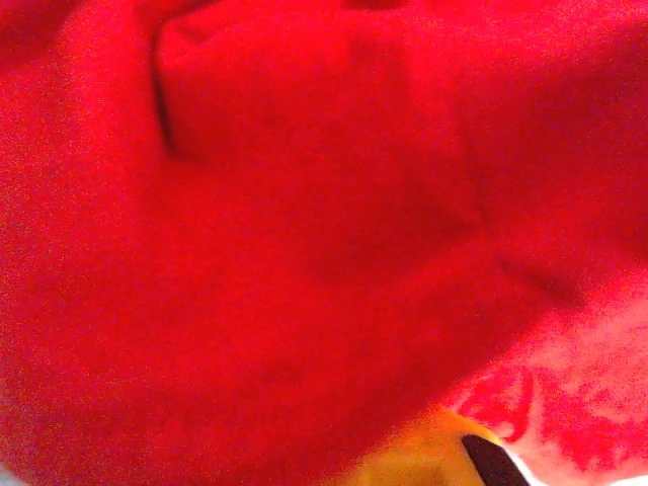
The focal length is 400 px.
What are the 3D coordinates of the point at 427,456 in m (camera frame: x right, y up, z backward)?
(0.015, -0.032, -0.059)

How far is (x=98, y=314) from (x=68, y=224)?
0.021 metres

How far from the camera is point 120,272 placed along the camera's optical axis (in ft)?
0.297

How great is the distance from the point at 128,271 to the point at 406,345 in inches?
2.77

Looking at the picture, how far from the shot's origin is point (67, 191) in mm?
87

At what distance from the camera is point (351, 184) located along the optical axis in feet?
0.357

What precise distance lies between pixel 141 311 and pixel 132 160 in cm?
3.6

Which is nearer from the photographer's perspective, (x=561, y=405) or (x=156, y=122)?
(x=156, y=122)

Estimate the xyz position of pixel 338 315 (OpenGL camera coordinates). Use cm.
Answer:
(0.3, -1.9, -10.4)

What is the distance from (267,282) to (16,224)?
0.185 feet

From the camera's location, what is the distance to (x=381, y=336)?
0.102 metres

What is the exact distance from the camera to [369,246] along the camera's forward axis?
0.362 feet

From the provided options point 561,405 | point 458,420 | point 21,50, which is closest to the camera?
point 458,420

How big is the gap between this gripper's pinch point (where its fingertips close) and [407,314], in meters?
0.029

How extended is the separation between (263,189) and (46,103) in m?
0.053

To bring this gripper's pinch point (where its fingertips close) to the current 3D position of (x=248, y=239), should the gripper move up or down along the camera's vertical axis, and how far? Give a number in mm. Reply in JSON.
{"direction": "up", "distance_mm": 36}

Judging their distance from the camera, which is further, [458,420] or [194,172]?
[194,172]

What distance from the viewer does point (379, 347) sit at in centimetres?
10.1

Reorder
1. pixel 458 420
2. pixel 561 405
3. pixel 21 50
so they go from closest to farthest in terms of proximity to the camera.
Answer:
1. pixel 458 420
2. pixel 21 50
3. pixel 561 405

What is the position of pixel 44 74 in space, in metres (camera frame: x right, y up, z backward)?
(-0.064, 0.038, -0.089)

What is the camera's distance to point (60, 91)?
0.294 feet

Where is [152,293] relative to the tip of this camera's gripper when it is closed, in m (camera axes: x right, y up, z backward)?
(-0.043, 0.023, 0.000)

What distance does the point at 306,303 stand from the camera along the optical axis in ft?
0.341

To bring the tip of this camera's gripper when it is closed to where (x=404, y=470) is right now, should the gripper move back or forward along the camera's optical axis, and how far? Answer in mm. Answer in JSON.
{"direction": "back", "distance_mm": 34}

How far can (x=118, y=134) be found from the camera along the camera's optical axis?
9.4 centimetres

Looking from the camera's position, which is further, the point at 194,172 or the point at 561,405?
the point at 561,405

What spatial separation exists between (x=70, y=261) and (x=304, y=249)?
0.055 meters
